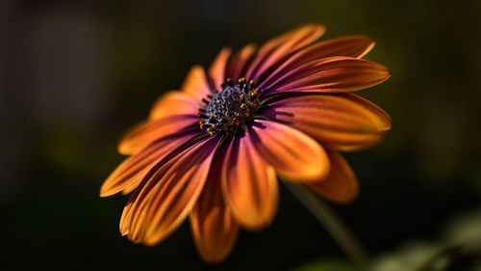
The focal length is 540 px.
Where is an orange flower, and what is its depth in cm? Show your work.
Location: (247, 140)
Edge pixels: (120, 221), (380, 65)
Apparent size = sqrt((380 - 120)**2 + (221 - 65)**2) = 303 px
Actual size ~ 5.9 cm
Distance from the camera = focal length * actual size / apparent size = 540 * 5.9 / 303 = 10.5 cm
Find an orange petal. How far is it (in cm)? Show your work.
Location: (333, 119)
Edge pixels: (262, 112), (390, 127)
Apparent size = sqrt((390 - 262)**2 + (127 - 112)**2) = 129 px
Actual size ~ 2.4 cm
Distance from the camera = focal length * actual size / apparent size = 540 * 2.4 / 129 = 10.0 cm
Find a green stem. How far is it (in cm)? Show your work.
Location: (330, 223)
Edge pixels: (288, 181), (366, 263)
Apparent size = sqrt((366 - 288)**2 + (263 - 181)**2) = 113 px
Actual size ~ 2.8 cm
Distance from the camera = focal length * actual size / apparent size = 540 * 2.8 / 113 = 13.4 cm
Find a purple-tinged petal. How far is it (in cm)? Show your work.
Location: (249, 185)
Edge pixels: (237, 136), (260, 229)
Apparent size = sqrt((260 - 237)**2 + (229 - 136)**2) = 96 px
Actual size ~ 1.6 cm
Distance from the camera = focal length * actual size / apparent size = 540 * 1.6 / 96 = 9.0 cm
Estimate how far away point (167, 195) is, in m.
0.099
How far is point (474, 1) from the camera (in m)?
0.175
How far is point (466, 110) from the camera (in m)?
0.183
